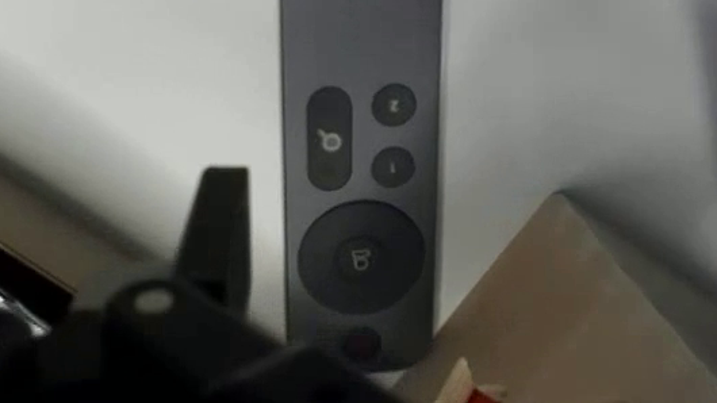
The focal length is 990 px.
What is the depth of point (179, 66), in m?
0.283
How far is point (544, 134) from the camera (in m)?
0.302
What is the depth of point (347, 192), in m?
0.295
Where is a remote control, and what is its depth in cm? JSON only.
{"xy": [359, 141], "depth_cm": 29.1}
